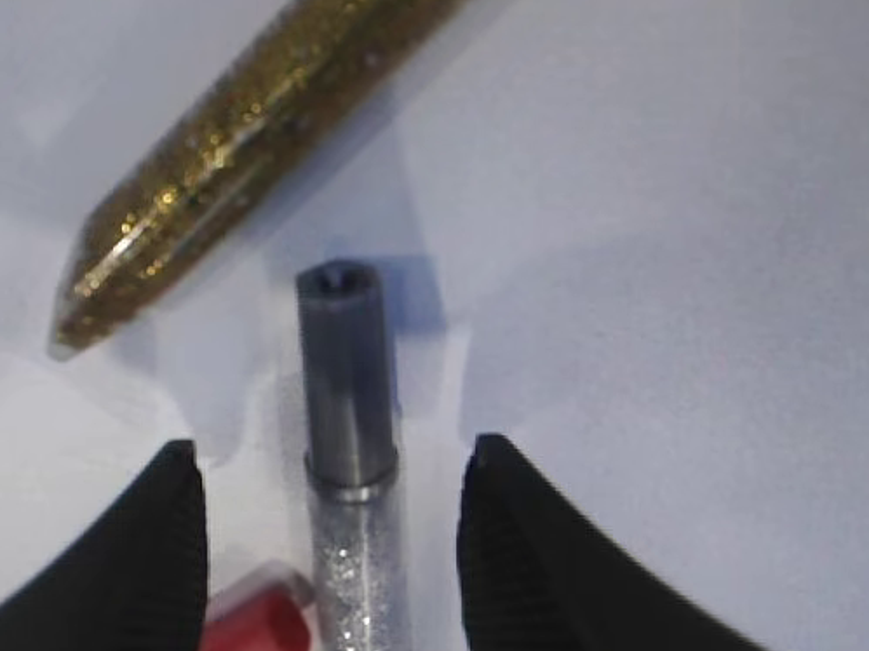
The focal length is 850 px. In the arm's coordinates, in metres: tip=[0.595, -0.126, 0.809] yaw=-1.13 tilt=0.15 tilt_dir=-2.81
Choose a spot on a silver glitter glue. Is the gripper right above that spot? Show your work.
Silver glitter glue: at (352, 472)
Going straight down, the gripper lands at: (330, 462)
Offset right in the picture ≈ 0.003 m
Offset up in the picture ≈ 0.002 m
Picture right, in the arm's axes = (cos(yaw), sin(yaw)) = (cos(-1.13), sin(-1.13)) = (0.427, -0.904)
Picture up, in the arm's axes = (-sin(yaw), cos(yaw)) = (0.904, 0.427)
Move = offset right * picture right + offset up * picture up = 0.003 * (0.427, -0.904) + 0.002 * (0.904, 0.427) = (0.003, -0.002) m
Target = tip + move = (0.595, -0.126) + (0.003, -0.002) = (0.598, -0.128) m
Length of the move = sqrt(0.003^2 + (-0.002)^2) = 0.004 m
Lined up (within 0.02 m)? 0.004 < 0.02, so yes
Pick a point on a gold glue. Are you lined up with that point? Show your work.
Gold glue: at (281, 91)
Going straight down, the gripper lands at: (330, 462)
Offset right in the picture ≈ -0.005 m
Offset up in the picture ≈ 0.054 m
Picture right, in the arm's axes = (cos(yaw), sin(yaw)) = (cos(-1.13), sin(-1.13)) = (0.427, -0.904)
Picture up, in the arm's axes = (-sin(yaw), cos(yaw)) = (0.904, 0.427)
Move = offset right * picture right + offset up * picture up = -0.005 * (0.427, -0.904) + 0.054 * (0.904, 0.427) = (0.047, 0.028) m
Target = tip + move = (0.595, -0.126) + (0.047, 0.028) = (0.642, -0.098) m
Length of the move = sqrt(0.047^2 + 0.028^2) = 0.055 m
Lined up (within 0.02 m)? 0.055 >= 0.02, so no
